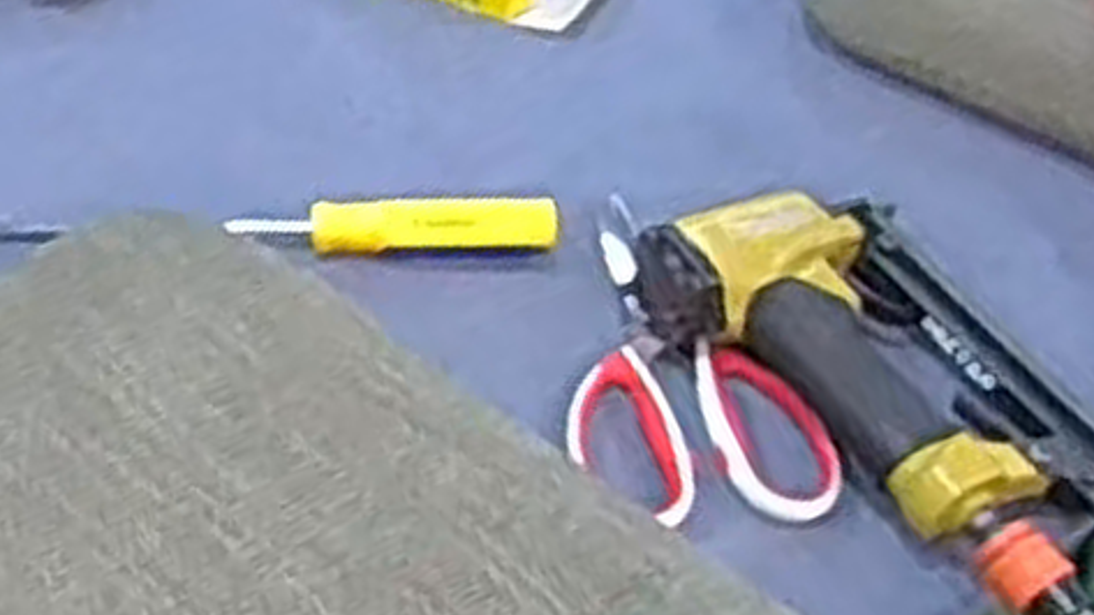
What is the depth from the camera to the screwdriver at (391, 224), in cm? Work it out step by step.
Opposite edges: (223, 229), (561, 222)
Actual span across the line of sight: about 15.7 cm
Apparent span = sqrt((561 - 223)^2 + (229 - 222)^2) = 338 px
Focal length: about 1780 px
Distance from the camera = focal length * actual span / apparent span = 1780 * 15.7 / 338 = 82.7 cm
